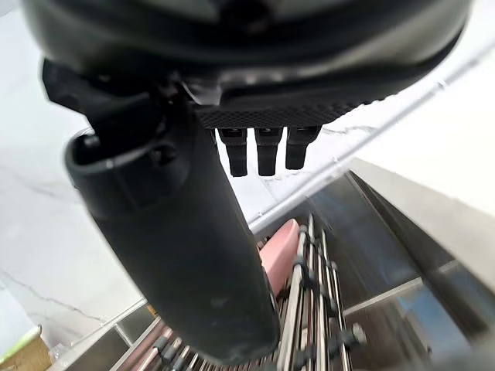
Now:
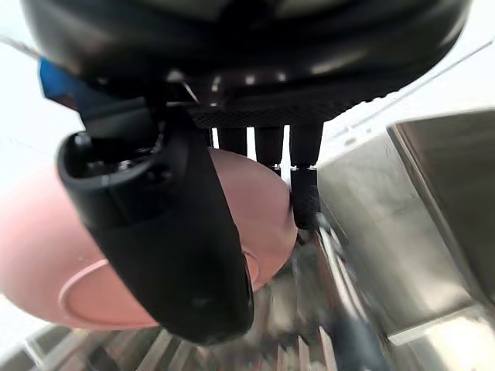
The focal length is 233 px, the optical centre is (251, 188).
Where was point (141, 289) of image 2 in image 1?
on the gripper
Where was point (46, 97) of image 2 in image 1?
on the gripper
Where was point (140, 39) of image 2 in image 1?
on the gripper
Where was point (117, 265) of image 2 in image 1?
on the gripper
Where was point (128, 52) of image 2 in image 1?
on the gripper
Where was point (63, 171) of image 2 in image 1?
on the gripper
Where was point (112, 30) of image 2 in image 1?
on the gripper
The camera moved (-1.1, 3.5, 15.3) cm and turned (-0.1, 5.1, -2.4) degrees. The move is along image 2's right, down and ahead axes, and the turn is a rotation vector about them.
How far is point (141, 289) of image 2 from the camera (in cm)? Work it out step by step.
Match in image 1: it moves with the camera, so can't triangulate
Depth ≈ 6.2 cm
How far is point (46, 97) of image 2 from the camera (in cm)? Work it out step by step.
Match in image 1: it moves with the camera, so can't triangulate
Depth ≈ 5.6 cm
